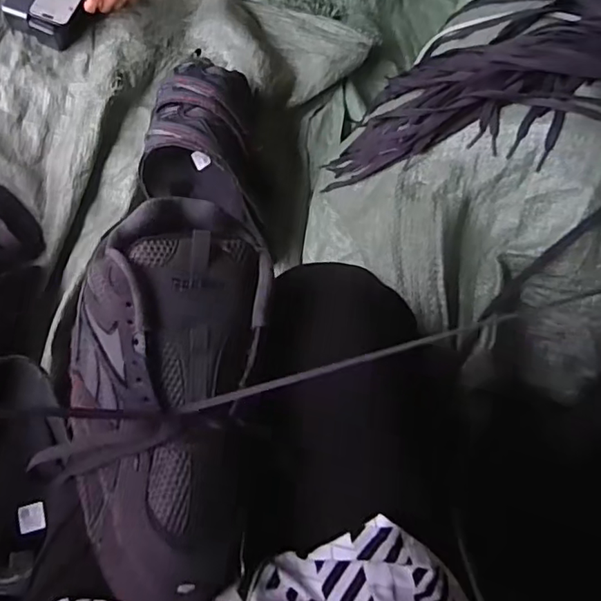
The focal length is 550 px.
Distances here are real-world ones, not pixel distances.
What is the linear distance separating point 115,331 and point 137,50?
2.124 feet

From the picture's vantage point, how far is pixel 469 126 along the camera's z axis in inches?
21.46

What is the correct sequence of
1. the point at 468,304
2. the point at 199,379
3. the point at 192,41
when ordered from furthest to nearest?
1. the point at 192,41
2. the point at 468,304
3. the point at 199,379

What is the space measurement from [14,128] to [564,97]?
2.399 feet

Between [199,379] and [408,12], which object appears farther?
[408,12]

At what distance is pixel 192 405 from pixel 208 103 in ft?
1.56

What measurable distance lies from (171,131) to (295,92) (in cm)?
24.1

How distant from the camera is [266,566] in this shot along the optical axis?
38.9 centimetres

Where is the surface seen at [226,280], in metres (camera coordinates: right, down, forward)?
(-0.048, -0.015, 0.343)

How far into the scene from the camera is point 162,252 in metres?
0.34

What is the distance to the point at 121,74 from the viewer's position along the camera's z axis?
79.2 centimetres

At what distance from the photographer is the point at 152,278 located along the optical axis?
327 mm

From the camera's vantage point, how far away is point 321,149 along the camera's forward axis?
828mm

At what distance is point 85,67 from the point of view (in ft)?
2.65

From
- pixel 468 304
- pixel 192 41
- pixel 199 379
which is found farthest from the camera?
pixel 192 41

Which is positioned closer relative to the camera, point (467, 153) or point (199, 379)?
point (199, 379)

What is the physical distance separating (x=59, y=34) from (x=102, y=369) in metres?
0.70

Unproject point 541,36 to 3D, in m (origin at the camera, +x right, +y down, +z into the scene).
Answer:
(0.229, -0.257, 0.543)

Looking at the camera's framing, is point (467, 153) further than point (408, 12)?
No

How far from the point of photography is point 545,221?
53.1 cm

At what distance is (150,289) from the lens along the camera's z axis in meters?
0.33

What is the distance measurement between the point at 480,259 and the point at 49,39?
0.74 metres

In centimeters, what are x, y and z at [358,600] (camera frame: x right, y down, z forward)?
(2.9, 17.4, 37.6)
